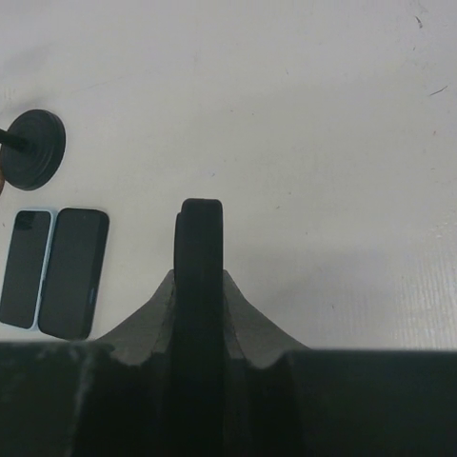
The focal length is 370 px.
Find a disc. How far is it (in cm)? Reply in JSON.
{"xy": [29, 167], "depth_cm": 48.2}
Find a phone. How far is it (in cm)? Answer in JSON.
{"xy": [82, 228], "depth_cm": 43.2}
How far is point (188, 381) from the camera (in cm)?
9.7
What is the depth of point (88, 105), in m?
0.48
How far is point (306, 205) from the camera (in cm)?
33.2
